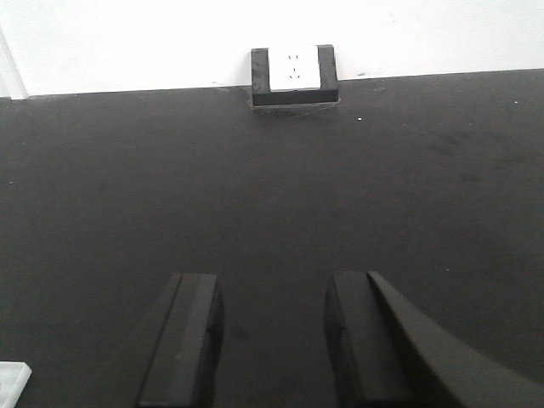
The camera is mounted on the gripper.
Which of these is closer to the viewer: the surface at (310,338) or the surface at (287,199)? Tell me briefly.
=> Going with the surface at (310,338).
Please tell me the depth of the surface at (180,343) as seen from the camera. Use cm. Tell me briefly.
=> Maybe 8.6 cm.
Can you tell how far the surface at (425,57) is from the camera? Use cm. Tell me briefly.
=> About 77.7 cm from the camera.
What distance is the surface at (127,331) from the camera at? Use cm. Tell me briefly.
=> 38.4 cm.
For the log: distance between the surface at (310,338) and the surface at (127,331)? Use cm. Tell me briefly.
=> About 16.6 cm, straight-line.
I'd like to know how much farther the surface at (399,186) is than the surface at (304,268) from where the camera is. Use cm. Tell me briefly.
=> 10.0 cm more distance.
